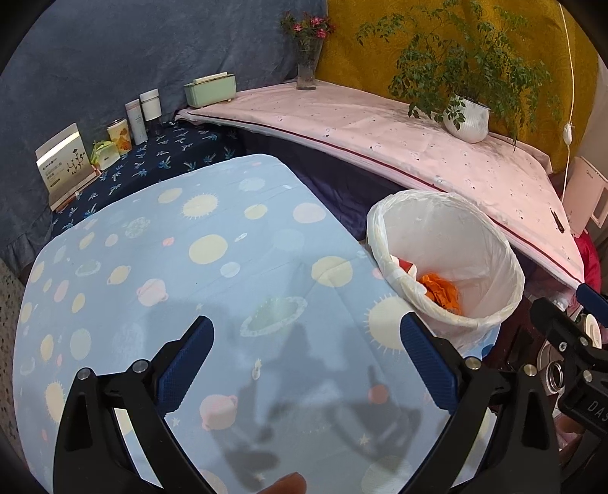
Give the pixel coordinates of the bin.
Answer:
[507,262]

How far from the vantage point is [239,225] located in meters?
0.322

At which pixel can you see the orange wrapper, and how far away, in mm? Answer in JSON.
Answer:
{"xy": [442, 290], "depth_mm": 421}

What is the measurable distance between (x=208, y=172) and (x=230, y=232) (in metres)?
0.198

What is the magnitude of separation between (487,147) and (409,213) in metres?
0.538

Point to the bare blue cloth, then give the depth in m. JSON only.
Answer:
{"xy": [171, 266], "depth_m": 0.270}

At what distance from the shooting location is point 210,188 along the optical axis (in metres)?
0.390

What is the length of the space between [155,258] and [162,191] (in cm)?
18.0

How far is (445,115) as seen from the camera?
54.7 cm

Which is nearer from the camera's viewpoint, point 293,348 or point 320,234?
point 293,348

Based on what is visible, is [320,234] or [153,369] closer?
[153,369]

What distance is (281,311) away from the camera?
0.232 meters

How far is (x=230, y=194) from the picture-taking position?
0.375m

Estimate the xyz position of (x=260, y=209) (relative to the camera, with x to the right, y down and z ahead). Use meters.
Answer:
(-0.066, -0.056, 0.345)

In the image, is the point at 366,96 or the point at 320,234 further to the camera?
the point at 366,96

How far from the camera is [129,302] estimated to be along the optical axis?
229mm

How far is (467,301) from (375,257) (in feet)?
0.839

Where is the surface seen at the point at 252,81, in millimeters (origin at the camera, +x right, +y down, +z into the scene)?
(-257, -822, 934)

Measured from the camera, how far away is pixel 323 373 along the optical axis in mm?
189

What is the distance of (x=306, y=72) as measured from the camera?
2.922 ft
